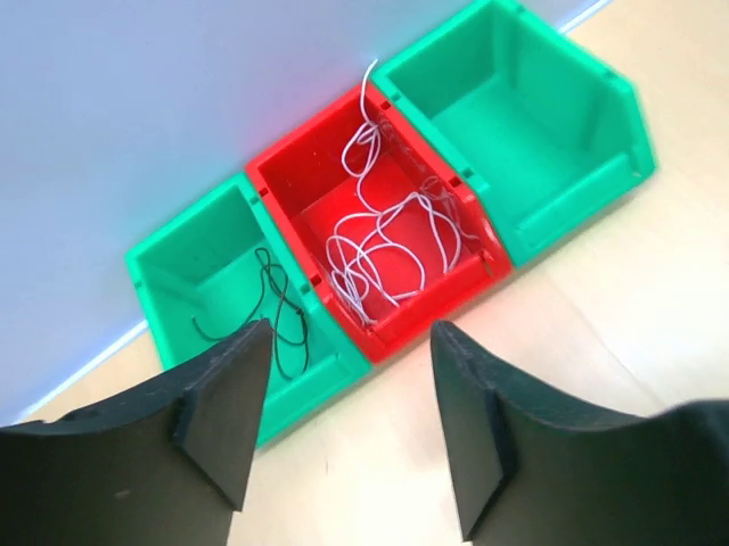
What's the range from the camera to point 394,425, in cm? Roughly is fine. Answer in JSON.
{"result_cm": 33}
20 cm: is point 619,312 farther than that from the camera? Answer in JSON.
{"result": true}
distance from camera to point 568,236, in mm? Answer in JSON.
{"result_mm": 337}
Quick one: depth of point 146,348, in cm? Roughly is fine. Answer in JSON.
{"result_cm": 42}
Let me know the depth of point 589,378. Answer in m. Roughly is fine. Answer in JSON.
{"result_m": 0.30}
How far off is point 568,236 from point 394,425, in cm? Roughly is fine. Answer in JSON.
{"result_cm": 19}
